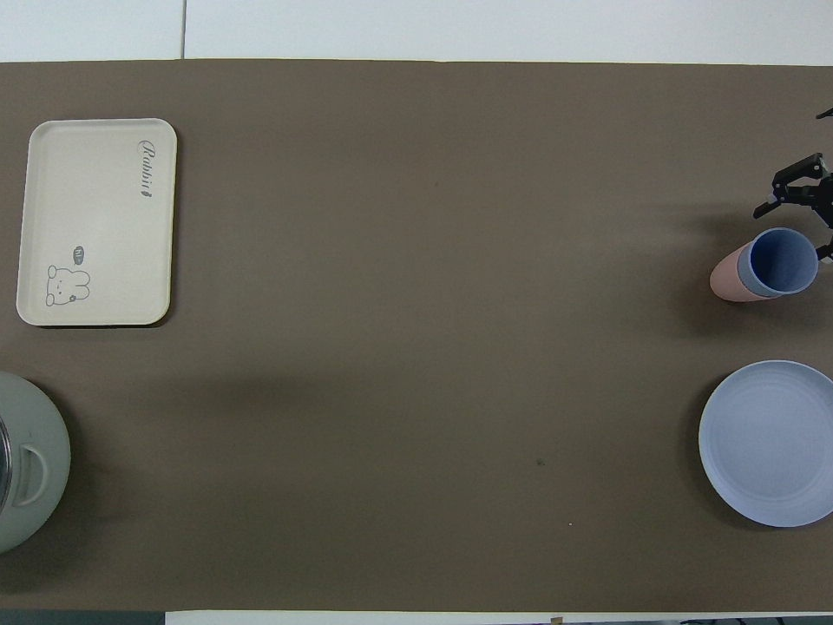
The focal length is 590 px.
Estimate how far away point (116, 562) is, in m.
0.812
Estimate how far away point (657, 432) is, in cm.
84.2
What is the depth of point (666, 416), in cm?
84.0
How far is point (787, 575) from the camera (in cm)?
81.5
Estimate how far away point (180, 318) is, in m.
0.851
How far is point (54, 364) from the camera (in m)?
0.847
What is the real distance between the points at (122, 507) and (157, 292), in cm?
29.9
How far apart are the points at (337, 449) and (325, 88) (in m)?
0.534
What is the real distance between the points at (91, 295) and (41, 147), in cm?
24.1
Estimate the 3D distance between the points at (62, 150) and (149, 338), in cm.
31.6
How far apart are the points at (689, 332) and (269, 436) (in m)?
0.616
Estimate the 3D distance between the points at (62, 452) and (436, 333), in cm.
52.3
